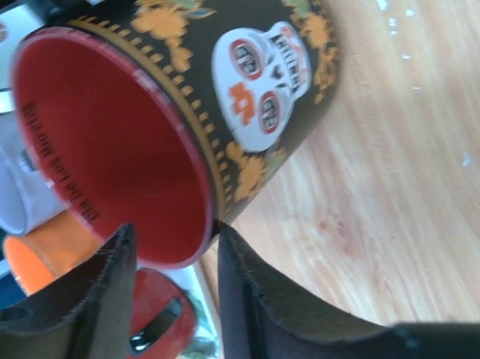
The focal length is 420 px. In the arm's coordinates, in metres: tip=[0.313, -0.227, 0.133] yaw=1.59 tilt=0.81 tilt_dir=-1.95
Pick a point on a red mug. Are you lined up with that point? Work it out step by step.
Red mug: pixel (162, 323)
Going straight down, the gripper lands at: (330, 129)
Gap right in the image ≈ -0.067 m
Gap up in the image ≈ -0.167 m
Image right, in the arm's axes = (cos(yaw), sin(yaw)) = (cos(1.59), sin(1.59)) = (-0.019, 1.000)
Image up, in the arm's axes = (-sin(yaw), cos(yaw)) = (-1.000, -0.019)
Move = gap right × image right + gap up × image up = -0.067 × (-0.019, 1.000) + (-0.167) × (-1.000, -0.019) = (0.168, -0.064) m
Target = tip + move = (0.313, -0.227) + (0.168, -0.064) = (0.481, -0.291) m
Length of the move = √(0.168² + (-0.064)²) = 0.180 m
Lined up (within 0.02 m)? 0.180 ≥ 0.02, so no
